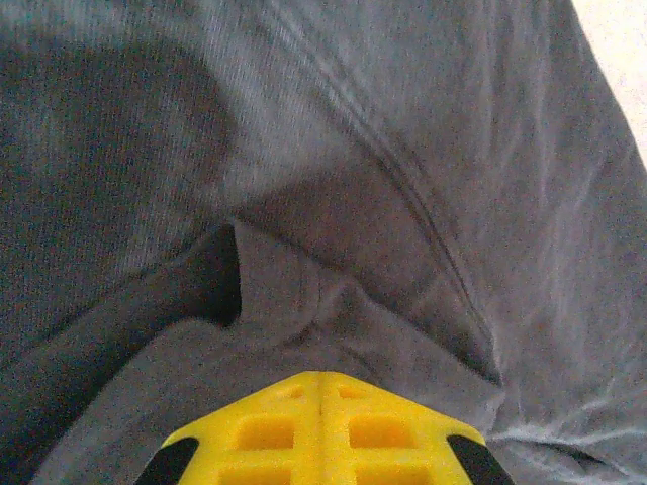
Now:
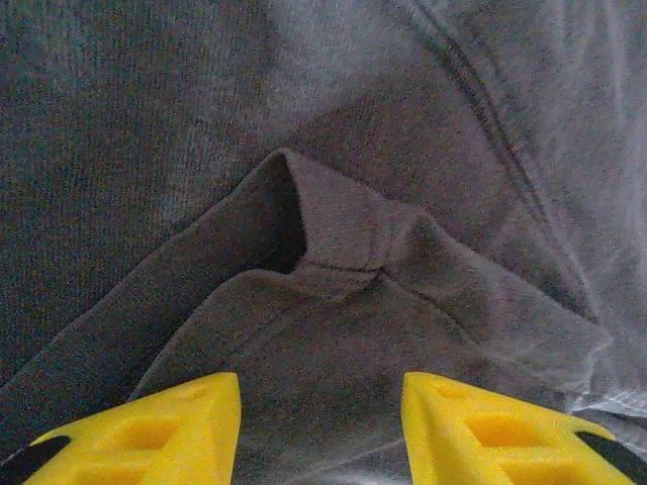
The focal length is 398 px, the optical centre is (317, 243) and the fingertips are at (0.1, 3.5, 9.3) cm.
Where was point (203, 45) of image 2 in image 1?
[167, 135]
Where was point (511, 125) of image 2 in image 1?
[436, 214]
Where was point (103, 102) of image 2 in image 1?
[75, 179]
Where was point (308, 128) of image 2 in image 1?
[258, 202]
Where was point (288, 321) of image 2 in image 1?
[222, 364]
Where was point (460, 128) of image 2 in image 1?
[392, 213]
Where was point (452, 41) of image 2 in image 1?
[387, 145]
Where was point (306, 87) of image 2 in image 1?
[258, 168]
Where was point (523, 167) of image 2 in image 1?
[446, 246]
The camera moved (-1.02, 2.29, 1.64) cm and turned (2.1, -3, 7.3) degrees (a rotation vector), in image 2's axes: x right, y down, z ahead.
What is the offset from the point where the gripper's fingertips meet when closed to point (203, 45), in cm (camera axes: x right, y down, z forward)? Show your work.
In image 1: (167, 135)
Lens distortion: small
Corrected for the turn = (167, 135) rotated by (-2.1, 3, -7.3) degrees = (180, 170)
Parallax in y = 170 - 45 = 125 px
Pixels from centre = 170 - 243 = -73 px
Depth = (focal length * move down - pixels from centre * move ahead) / parallax = (398 * 2.29 - (-73) * 1.64) / 125 = (911.42 - (-119.72)) / 125 = 1031.14 / 125 = 8.2 cm
Right of the camera = (x - centre x) * depth / focal length = (203 - 317) * 8.2 / 398 = -2.3 cm
Down from the camera = (y - centre y) * depth / focal length = (45 - 243) * 8.2 / 398 = -4.1 cm
From the fingertips = (right, down, depth) - fingertips = (-2.3, -4.1, 8.2) - (0.1, 3.5, 9.3) = (-2.4, -7.6, -1.1) cm
Would the fingertips close on that exact spot? no
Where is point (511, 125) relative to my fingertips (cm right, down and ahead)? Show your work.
In image 1: (436, 214)
Lens distortion: small
Corrected for the turn = (436, 214) rotated by (-2.1, 3, -7.3) degrees = (455, 212)
Parallax in y = 212 - 125 = 87 px
Pixels from centre = 212 - 243 = -31 px
Depth = (focal length * move down - pixels from centre * move ahead) / parallax = (398 * 2.29 - (-31) * 1.64) / 87 = (911.42 - (-50.84)) / 87 = 962.26 / 87 = 11.1 cm
Right of the camera = (x - centre x) * depth / focal length = (511 - 317) * 11.1 / 398 = 5.4 cm
Down from the camera = (y - centre y) * depth / focal length = (125 - 243) * 11.1 / 398 = -3.3 cm
From the fingertips = (right, down, depth) - fingertips = (5.4, -3.3, 11.1) - (0.1, 3.5, 9.3) = (5.3, -6.8, 1.8) cm
Would the fingertips close on that exact spot? no
